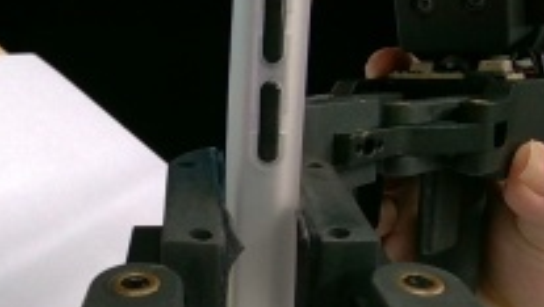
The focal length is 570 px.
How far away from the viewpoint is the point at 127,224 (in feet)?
1.425

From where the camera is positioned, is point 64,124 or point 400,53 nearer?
point 400,53

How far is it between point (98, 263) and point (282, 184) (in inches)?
12.71

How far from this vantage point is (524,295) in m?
0.225

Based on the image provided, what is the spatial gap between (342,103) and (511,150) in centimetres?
6.0

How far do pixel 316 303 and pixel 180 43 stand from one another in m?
1.160

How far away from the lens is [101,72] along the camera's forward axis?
1.273 metres

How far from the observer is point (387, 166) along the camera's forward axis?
0.554 feet

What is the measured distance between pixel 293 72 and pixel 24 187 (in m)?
0.361

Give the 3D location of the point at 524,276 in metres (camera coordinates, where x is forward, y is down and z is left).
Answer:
(0.219, 0.046, -0.093)

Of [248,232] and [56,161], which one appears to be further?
[56,161]

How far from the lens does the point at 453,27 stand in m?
0.215

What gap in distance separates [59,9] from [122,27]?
17.7cm

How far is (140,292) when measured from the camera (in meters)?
0.071

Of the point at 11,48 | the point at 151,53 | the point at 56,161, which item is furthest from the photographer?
the point at 11,48

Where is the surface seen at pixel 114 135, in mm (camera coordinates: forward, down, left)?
(528, -17, 149)

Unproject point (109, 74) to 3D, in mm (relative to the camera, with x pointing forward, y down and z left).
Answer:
(1266, -177, 367)

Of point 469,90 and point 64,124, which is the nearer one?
point 469,90

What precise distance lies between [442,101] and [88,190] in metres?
0.328

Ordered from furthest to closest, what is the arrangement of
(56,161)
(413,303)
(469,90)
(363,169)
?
(56,161) > (469,90) > (363,169) > (413,303)

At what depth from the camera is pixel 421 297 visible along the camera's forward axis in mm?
74

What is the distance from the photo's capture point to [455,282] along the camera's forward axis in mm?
78

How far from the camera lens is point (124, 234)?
423mm
